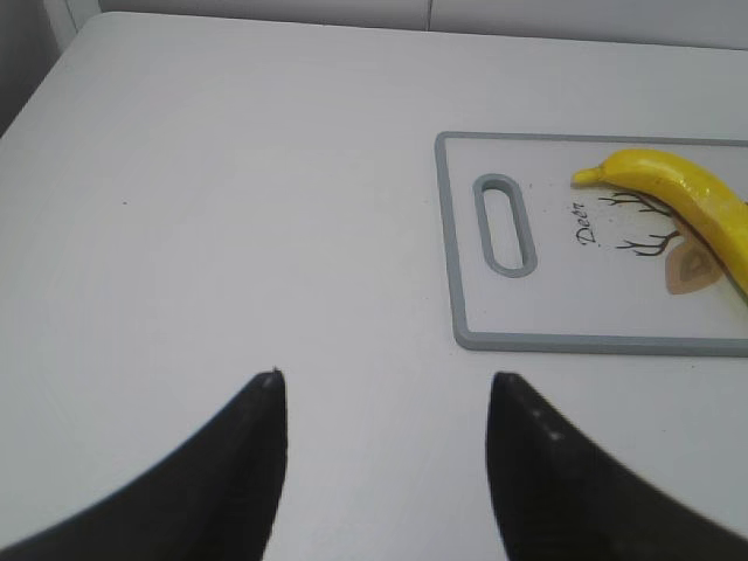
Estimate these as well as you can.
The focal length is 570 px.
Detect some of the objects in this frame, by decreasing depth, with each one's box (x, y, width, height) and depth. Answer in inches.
- yellow banana: [573, 148, 175, 147]; 17.6 in
- white cutting board: [436, 133, 312, 223]; 16.7 in

